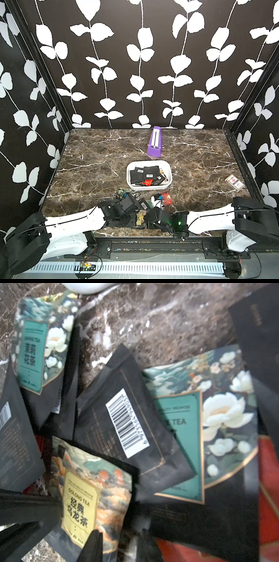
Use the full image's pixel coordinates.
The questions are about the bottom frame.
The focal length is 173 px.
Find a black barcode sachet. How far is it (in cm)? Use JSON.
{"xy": [127, 428], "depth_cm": 10.0}
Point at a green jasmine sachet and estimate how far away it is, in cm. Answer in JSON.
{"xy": [206, 428], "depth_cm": 8.4}
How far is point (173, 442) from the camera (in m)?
0.087
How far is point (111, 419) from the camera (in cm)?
10.7
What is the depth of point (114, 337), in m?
0.121
